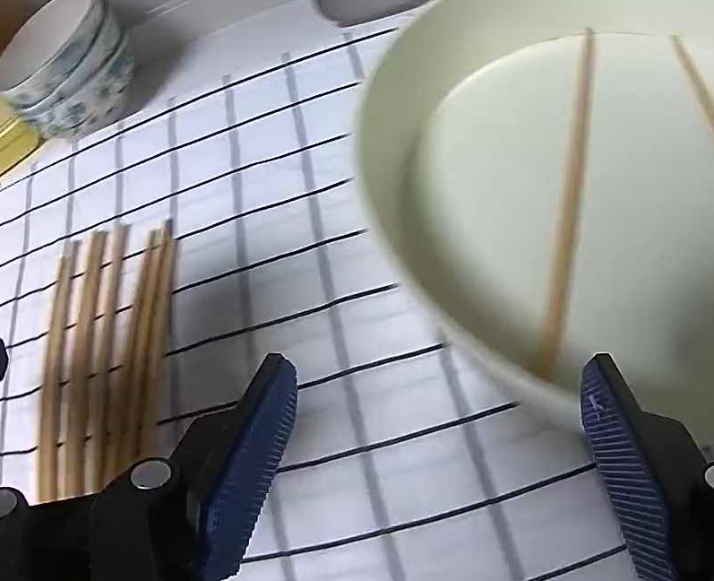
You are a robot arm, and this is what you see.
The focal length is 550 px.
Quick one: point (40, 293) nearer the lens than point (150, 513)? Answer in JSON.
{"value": false}
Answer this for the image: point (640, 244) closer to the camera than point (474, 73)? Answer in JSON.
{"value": true}
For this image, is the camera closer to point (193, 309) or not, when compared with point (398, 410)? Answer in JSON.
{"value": false}
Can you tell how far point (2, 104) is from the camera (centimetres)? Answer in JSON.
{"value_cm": 39.0}
